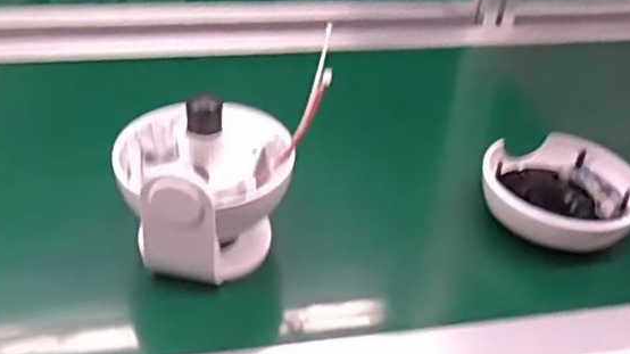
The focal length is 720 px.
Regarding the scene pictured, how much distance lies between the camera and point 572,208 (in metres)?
0.562

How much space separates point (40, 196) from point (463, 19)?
74.5cm

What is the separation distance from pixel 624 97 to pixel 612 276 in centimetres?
33.2

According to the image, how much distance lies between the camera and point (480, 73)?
0.939 meters

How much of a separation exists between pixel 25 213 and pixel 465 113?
73.2 centimetres

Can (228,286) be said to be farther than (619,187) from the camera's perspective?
No

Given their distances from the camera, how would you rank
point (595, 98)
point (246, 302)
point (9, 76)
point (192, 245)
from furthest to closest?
point (9, 76)
point (595, 98)
point (246, 302)
point (192, 245)

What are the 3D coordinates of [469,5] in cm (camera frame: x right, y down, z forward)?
(19.1, -21.2, 88.5)

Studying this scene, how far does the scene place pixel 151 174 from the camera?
0.428 m

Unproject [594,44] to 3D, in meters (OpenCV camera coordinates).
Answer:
(0.322, -0.152, 0.828)

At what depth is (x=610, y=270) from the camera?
55.8cm

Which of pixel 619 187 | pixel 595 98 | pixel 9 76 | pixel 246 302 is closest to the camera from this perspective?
pixel 246 302

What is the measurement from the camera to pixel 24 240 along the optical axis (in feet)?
3.892

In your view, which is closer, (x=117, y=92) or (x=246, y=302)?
(x=246, y=302)

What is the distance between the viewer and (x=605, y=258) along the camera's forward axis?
556mm

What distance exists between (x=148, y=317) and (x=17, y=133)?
0.763m

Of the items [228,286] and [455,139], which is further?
[455,139]

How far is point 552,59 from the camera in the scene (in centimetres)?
86.9

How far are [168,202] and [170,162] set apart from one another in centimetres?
2.7

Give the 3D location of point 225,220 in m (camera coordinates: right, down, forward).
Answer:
(-0.056, 0.027, 0.448)

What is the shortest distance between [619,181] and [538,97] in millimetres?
349

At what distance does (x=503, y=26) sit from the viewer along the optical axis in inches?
33.81

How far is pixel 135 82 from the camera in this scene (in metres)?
1.192
